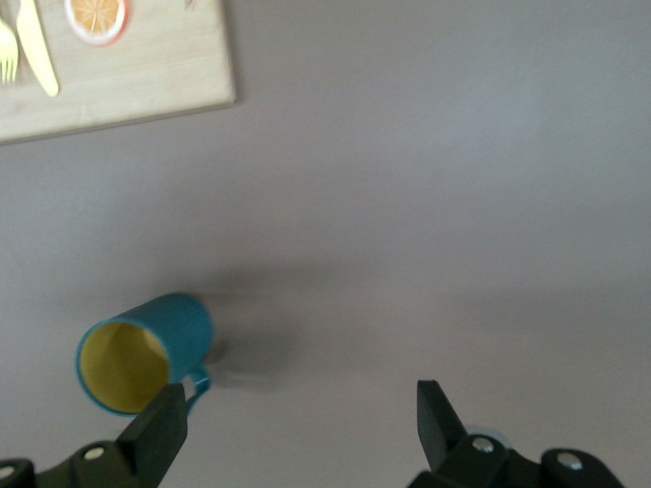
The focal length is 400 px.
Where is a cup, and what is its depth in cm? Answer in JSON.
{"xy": [143, 350], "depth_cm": 38.0}
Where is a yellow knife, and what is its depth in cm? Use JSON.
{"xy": [27, 24], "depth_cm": 36.0}
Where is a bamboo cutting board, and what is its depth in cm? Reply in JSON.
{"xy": [168, 65], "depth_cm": 35.8}
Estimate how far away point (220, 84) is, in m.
0.356
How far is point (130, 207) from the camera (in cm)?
39.3
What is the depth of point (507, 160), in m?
0.357
